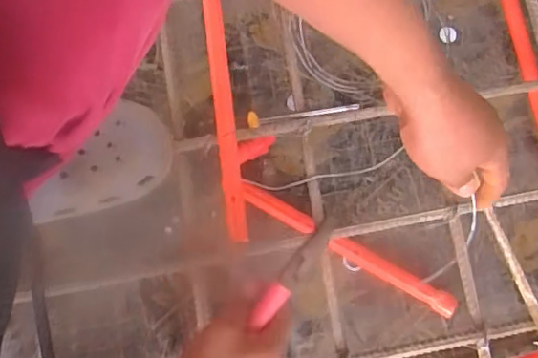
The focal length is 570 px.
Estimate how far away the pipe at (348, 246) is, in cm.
68.0
